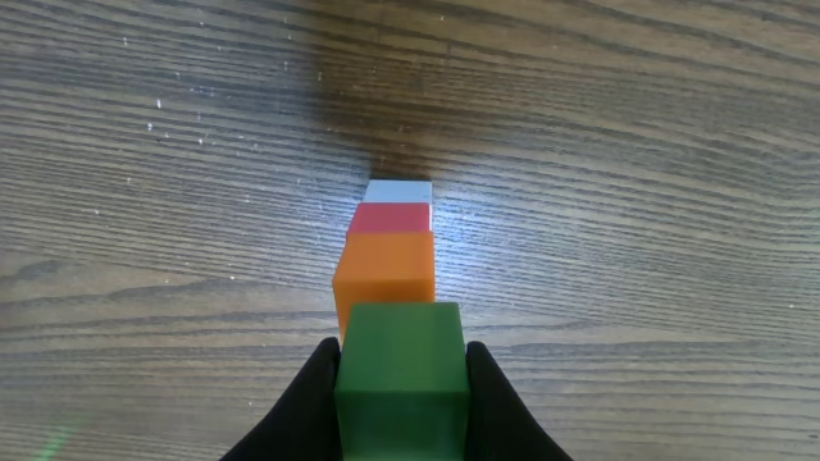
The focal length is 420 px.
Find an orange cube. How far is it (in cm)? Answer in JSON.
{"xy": [386, 270], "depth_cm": 11.2}
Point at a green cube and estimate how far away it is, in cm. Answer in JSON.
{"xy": [402, 386], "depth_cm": 8.3}
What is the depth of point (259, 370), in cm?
22.6
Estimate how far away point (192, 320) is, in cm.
21.2
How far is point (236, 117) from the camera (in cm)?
16.6
